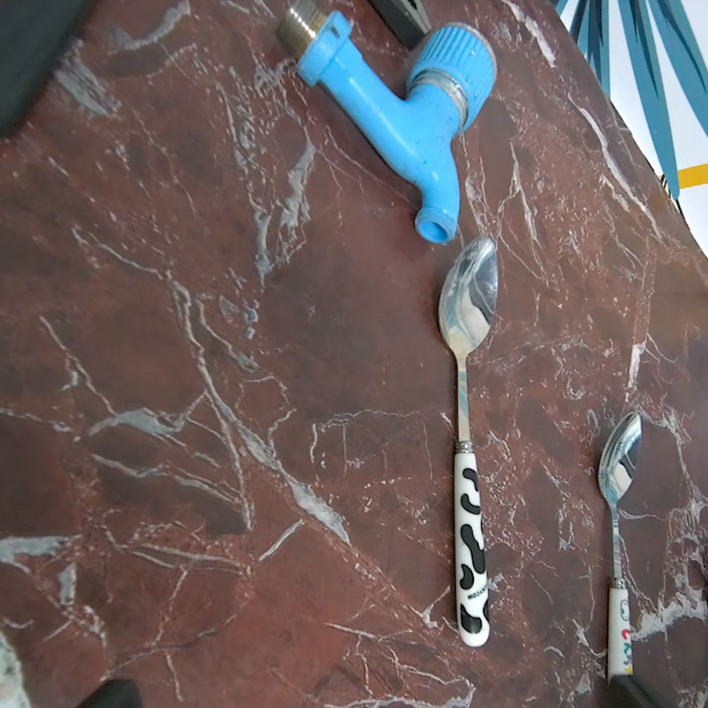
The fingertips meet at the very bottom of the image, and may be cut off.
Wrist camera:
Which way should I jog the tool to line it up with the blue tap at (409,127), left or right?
right

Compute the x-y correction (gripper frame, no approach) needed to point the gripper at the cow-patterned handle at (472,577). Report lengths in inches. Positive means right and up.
1.8, -2.8

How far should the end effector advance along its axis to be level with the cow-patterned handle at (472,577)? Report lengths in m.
0.106

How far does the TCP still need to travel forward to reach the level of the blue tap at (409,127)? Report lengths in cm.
18.8

